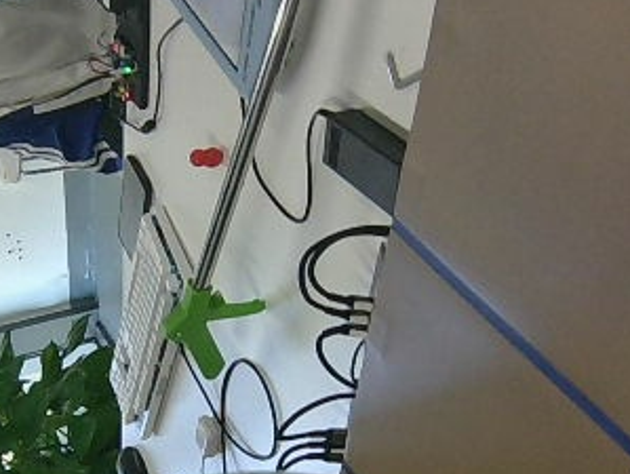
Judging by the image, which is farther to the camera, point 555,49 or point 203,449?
point 203,449

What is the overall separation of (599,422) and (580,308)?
0.212ft

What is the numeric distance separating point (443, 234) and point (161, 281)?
2.145 feet

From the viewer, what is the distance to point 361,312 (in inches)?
32.12

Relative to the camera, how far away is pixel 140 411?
4.771 ft

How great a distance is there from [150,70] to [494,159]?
703mm

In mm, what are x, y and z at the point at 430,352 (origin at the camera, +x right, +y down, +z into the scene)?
(79, 80, 681)

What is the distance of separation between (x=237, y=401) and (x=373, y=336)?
18.68 inches

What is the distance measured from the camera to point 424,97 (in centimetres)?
63.1

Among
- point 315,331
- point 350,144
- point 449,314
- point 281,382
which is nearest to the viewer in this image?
point 449,314

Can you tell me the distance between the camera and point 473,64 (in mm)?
587

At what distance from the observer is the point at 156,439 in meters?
1.501

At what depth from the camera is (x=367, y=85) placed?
2.666 ft

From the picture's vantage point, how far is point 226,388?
3.923 feet

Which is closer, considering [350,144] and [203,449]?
[350,144]

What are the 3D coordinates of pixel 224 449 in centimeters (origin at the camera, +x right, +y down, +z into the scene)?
(-11.5, 27.4, 124.2)

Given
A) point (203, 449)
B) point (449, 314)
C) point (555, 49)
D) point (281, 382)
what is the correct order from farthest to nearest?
point (203, 449)
point (281, 382)
point (449, 314)
point (555, 49)

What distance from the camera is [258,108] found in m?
0.848

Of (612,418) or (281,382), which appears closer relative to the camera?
(612,418)

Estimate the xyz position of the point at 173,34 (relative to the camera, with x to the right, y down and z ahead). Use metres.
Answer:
(-0.159, -0.226, 1.114)

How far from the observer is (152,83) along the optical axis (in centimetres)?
120.3

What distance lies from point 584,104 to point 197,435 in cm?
92.0

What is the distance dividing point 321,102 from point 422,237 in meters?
0.253
